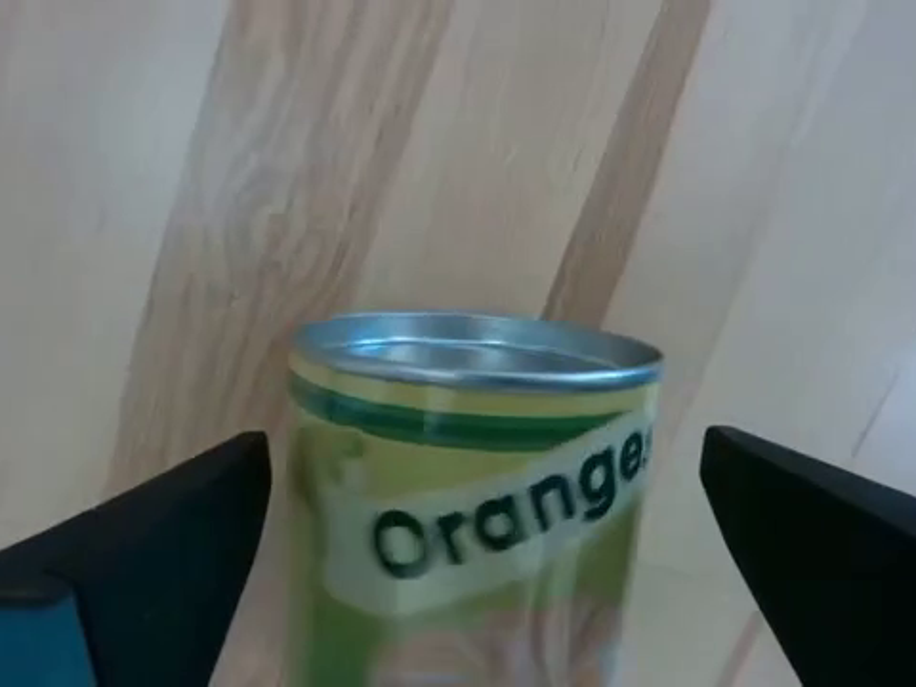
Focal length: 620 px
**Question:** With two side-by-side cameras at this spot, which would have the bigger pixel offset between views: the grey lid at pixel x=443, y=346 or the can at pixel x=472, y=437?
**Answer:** the can

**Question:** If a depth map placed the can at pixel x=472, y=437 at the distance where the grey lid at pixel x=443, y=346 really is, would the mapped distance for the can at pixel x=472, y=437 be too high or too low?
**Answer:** too high

